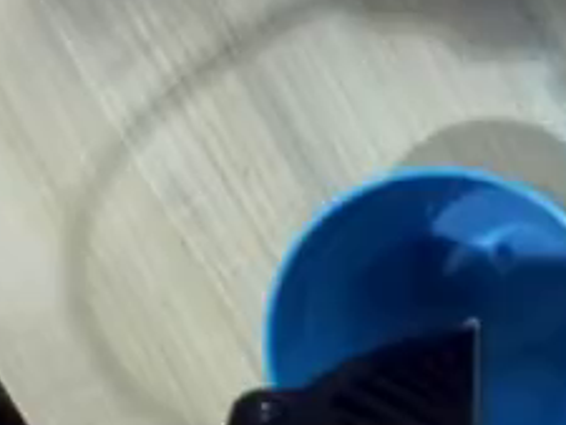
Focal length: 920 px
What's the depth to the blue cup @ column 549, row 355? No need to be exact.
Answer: Depth: 25cm.
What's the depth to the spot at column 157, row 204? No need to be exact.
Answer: Depth: 31cm.
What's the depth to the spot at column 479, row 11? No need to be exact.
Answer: Depth: 27cm.
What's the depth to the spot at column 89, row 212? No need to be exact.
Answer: Depth: 32cm.
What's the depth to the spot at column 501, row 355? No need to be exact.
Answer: Depth: 27cm.
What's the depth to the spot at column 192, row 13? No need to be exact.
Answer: Depth: 30cm.
